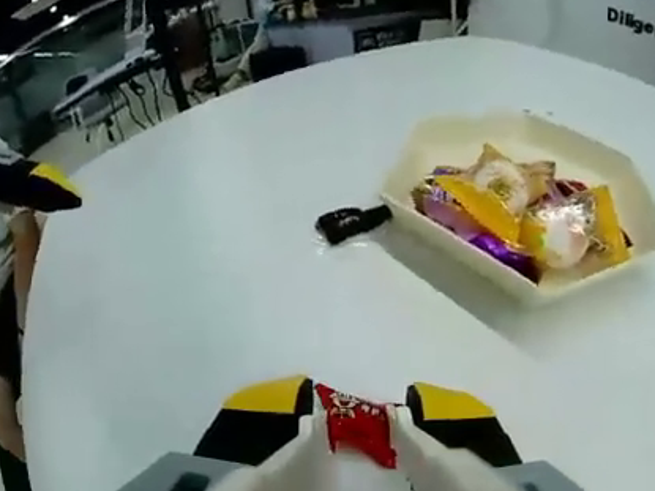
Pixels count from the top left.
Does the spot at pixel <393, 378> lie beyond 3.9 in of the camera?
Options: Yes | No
Yes
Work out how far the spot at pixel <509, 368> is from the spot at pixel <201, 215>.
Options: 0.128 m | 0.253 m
0.253 m
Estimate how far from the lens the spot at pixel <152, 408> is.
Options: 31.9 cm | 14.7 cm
14.7 cm
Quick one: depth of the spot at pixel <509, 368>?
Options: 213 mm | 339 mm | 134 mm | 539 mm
134 mm
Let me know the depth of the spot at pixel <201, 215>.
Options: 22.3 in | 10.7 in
10.7 in
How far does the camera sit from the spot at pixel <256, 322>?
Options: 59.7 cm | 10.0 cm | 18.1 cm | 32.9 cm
18.1 cm
